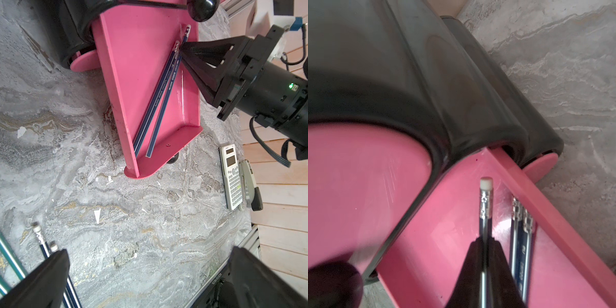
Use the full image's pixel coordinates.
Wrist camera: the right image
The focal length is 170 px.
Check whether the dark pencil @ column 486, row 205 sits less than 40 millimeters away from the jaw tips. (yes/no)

yes

